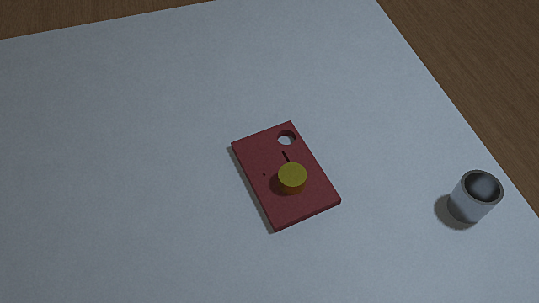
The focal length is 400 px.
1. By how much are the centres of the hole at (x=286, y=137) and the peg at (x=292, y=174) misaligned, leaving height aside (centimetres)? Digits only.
9.4
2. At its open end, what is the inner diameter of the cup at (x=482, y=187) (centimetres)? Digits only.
5.0
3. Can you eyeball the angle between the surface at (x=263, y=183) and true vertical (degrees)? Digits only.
90
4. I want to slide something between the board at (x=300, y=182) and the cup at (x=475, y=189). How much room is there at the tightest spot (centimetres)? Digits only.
16.9
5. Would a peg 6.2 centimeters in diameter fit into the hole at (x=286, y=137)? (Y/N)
N.
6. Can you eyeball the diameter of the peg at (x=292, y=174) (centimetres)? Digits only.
4.6
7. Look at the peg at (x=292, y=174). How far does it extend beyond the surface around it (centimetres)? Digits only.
2.7
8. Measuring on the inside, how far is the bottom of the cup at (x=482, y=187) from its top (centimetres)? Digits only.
6.3
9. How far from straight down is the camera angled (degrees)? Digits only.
35
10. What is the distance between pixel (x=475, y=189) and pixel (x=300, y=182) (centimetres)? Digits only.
27.9
